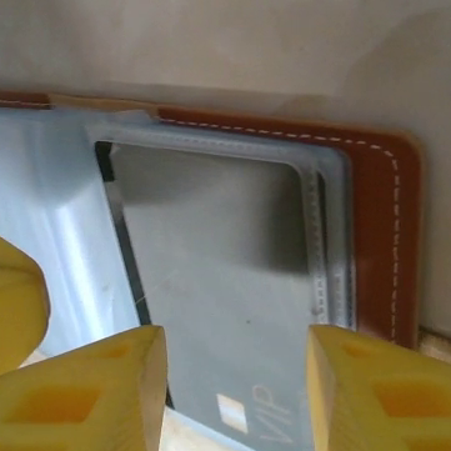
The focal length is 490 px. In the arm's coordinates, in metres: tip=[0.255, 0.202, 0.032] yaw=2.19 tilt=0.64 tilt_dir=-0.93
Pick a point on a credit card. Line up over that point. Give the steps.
Credit card: pixel (210, 256)
Spot straight below the gripper: (281, 301)
Offset right in the picture ≈ -0.019 m
Offset up in the picture ≈ 0.005 m
Picture right, in the arm's axes = (cos(yaw), sin(yaw)) = (cos(2.19), sin(2.19)) = (-0.580, 0.814)
Picture up, in the arm's axes = (-sin(yaw), cos(yaw)) = (-0.814, -0.580)
Move = offset right × picture right + offset up × picture up = -0.019 × (-0.580, 0.814) + 0.005 × (-0.814, -0.580) = (0.007, -0.018) m
New position = tip + move = (0.255, 0.202) + (0.007, -0.018) = (0.262, 0.184) m
Length of the move = √(0.007² + (-0.018)²) = 0.019 m
Lined up before the move (within 0.02 m)? 0.019 < 0.02, so yes
